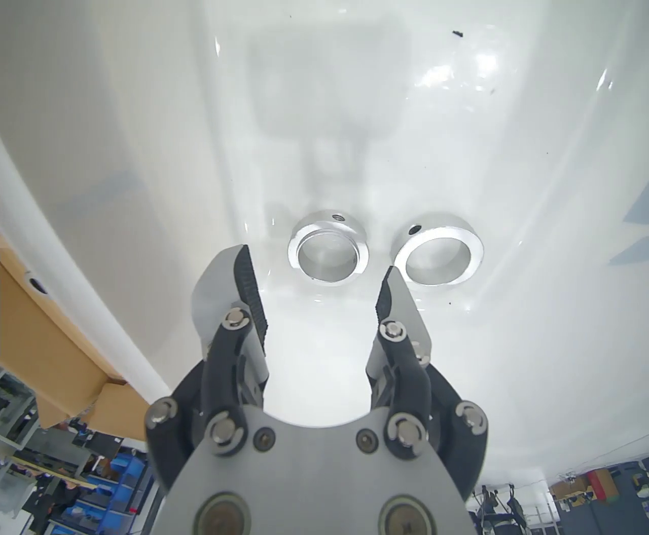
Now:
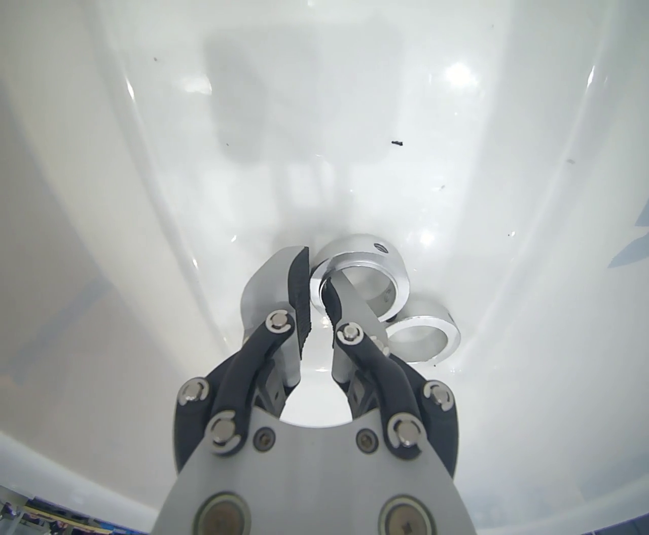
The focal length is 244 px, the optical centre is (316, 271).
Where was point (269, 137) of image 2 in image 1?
[335, 11]
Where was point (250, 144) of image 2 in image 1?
[314, 17]
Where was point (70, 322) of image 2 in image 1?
[100, 200]
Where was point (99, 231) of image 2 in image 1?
[139, 113]
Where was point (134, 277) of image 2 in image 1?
[166, 172]
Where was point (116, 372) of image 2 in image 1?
[139, 268]
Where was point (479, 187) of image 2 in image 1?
[528, 94]
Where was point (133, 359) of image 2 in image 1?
[154, 262]
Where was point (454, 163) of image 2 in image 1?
[507, 64]
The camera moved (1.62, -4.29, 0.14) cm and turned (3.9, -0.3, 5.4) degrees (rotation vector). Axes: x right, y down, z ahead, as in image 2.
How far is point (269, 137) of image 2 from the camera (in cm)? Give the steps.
Match in image 1: (335, 11)
Lens distortion: too large to triangulate
Estimated depth ≈ 9.2 cm
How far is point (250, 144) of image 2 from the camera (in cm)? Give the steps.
Match in image 1: (314, 17)
Lens distortion: too large to triangulate
Estimated depth ≈ 9.4 cm
